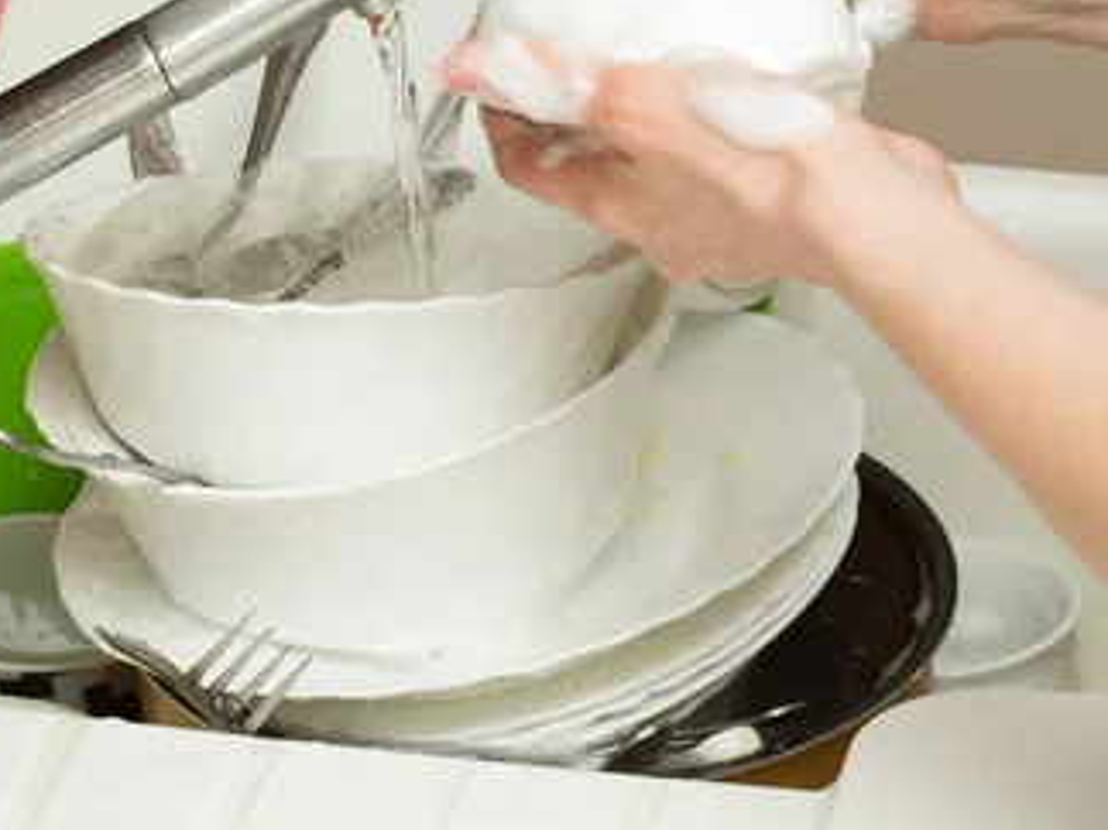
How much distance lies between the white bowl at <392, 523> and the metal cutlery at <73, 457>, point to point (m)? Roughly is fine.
approx 0.1 m
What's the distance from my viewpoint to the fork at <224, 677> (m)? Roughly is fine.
The depth is 1.4 m.
